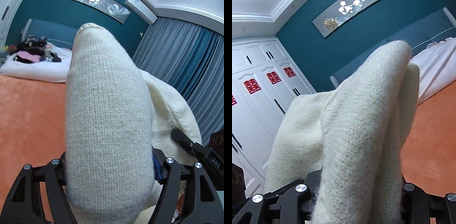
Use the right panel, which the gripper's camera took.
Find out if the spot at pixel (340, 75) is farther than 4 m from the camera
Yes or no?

No

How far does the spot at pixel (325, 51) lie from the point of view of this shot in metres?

Depth: 2.15 m.

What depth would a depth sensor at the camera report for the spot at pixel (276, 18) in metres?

About 1.85 m.

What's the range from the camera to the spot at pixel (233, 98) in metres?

That's 1.21 m.

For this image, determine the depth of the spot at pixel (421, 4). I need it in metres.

1.41 m from the camera.

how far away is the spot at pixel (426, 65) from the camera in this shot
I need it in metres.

Maybe 1.07 m.

